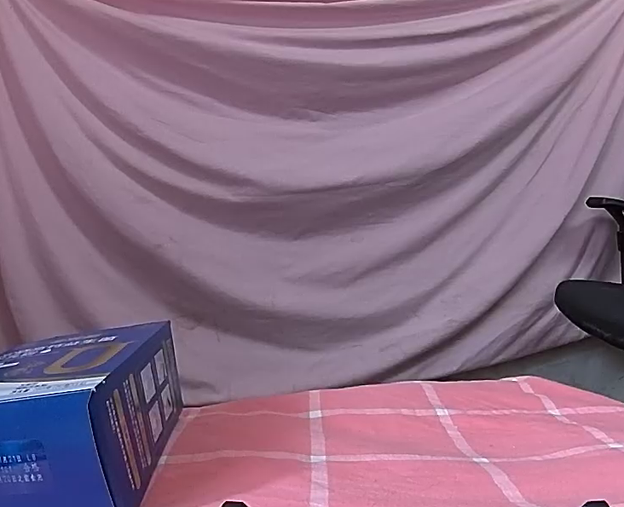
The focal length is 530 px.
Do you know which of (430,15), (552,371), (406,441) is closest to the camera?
(406,441)

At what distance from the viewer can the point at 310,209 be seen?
3.732 feet

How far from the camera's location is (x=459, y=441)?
13.58 inches

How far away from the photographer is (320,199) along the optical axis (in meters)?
1.137

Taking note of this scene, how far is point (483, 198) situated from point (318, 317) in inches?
18.57

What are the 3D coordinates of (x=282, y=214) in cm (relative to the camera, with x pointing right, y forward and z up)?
(-6.4, 113.4, 8.6)

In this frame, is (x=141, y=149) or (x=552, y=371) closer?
(x=141, y=149)

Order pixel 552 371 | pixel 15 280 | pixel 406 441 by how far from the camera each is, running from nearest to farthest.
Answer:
pixel 406 441
pixel 15 280
pixel 552 371

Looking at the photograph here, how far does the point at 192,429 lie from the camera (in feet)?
1.164

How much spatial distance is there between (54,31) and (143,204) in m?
0.500

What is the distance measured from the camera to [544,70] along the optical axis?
3.806 ft

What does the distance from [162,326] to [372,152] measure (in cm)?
86.1

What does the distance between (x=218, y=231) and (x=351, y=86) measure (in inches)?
16.96

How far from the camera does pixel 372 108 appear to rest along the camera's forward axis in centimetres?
116.0

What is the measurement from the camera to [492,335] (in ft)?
3.844

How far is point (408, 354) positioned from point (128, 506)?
0.981 metres

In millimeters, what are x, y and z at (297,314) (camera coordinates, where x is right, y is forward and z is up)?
(-33, 1136, -132)

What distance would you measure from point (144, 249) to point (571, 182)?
99.5cm

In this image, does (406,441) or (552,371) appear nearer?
(406,441)

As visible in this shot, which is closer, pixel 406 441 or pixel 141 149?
pixel 406 441

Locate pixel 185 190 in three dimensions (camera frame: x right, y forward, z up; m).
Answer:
(-0.273, 1.104, 0.143)

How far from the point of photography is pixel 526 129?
1.172 m

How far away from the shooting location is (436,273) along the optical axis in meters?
1.168
